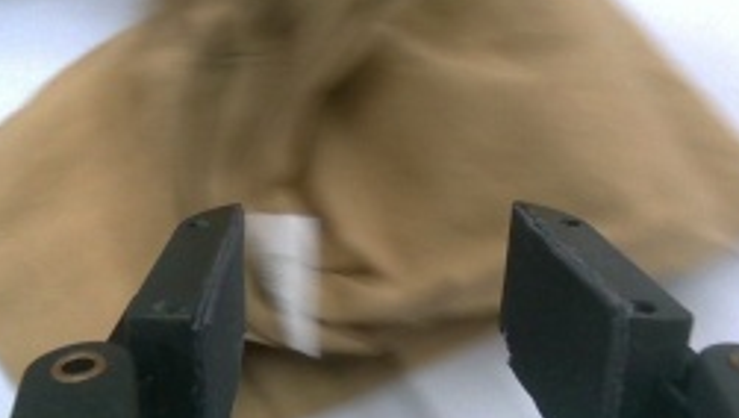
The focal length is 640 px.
Prompt: Who's farther from the camera here, the white tag located at column 284, row 287 or the spot at pixel column 83, row 210?
a. the spot at pixel column 83, row 210
b. the white tag located at column 284, row 287
Response: a

Prompt: Need the farther of the spot at pixel column 42, row 378 and the spot at pixel column 89, row 101 from the camera.
a. the spot at pixel column 42, row 378
b. the spot at pixel column 89, row 101
Response: b

Prompt: From the camera, how far is the blurred cloth located at column 460, row 86?
a. 13.0 in
b. 6.4 in
Response: b

Prompt: Under 9.1 in from the camera, the spot at pixel column 437, row 101?
a. Yes
b. No
Response: a

Prompt: Estimate how far from the lens the spot at pixel column 340, row 128 is.
a. 6.7 in
b. 1.5 in
c. 4.1 in
d. 2.5 in
Response: a

